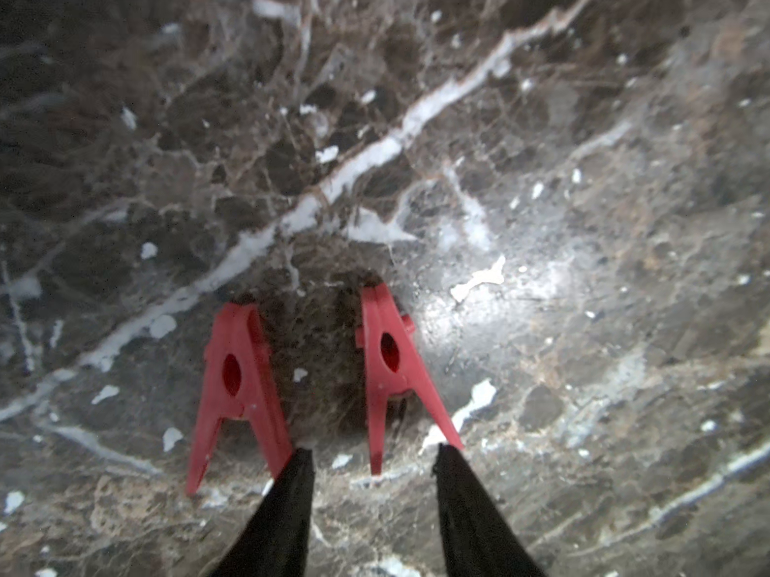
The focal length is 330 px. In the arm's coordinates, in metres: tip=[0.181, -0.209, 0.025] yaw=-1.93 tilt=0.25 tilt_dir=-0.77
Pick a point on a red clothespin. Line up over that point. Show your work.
Red clothespin: pixel (396, 373)
Where the gripper would land: (369, 451)
Gap right in the picture: about 0.008 m
Gap up in the picture: about 0.025 m
Picture right, in the arm's axes = (cos(yaw), sin(yaw)) = (cos(-1.93), sin(-1.93)) = (-0.352, -0.936)
Picture up, in the arm's axes = (-sin(yaw), cos(yaw)) = (0.936, -0.352)
Move = gap right * picture right + gap up * picture up = 0.008 * (-0.352, -0.936) + 0.025 * (0.936, -0.352) = (0.021, -0.016) m
Goal = tip + move = (0.181, -0.209) + (0.021, -0.016) = (0.202, -0.225) m
Length of the move = sqrt(0.021^2 + (-0.016)^2) = 0.026 m
Lined up before the move (within 0.02 m)? 0.026 >= 0.02, so no
